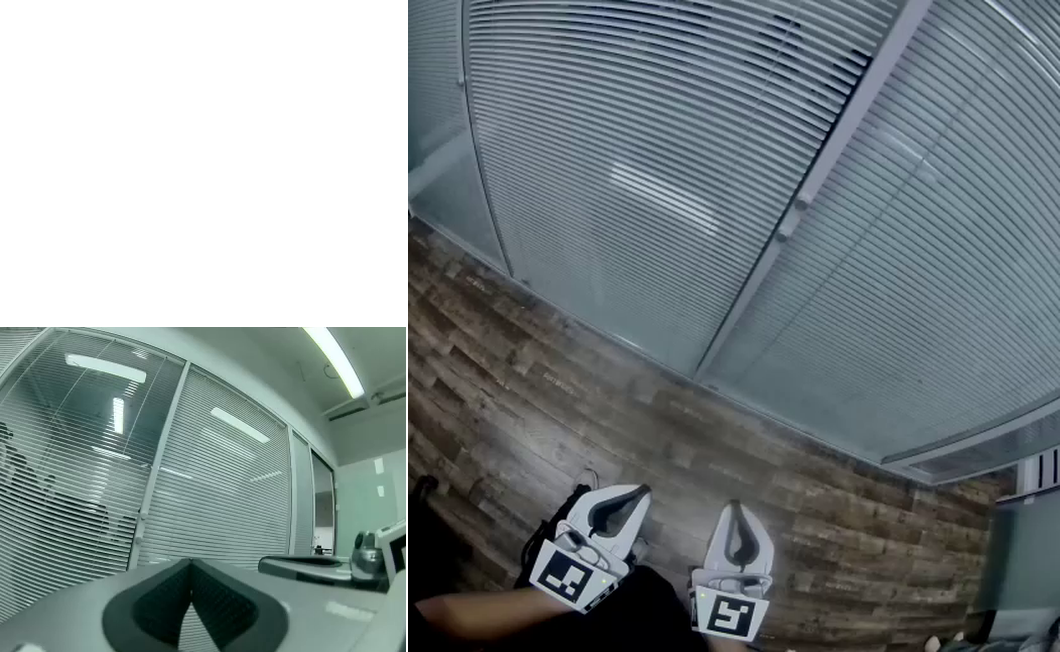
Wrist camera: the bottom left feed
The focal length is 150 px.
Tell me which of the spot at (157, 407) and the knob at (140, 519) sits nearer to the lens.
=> knob at (140, 519)
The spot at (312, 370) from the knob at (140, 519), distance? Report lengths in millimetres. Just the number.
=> 3548
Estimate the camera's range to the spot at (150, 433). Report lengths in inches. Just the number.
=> 30.3
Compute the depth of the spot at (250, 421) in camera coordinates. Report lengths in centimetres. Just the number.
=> 124.6
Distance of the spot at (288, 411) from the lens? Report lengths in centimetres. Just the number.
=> 174.6
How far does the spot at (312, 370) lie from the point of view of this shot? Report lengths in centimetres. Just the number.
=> 201.7
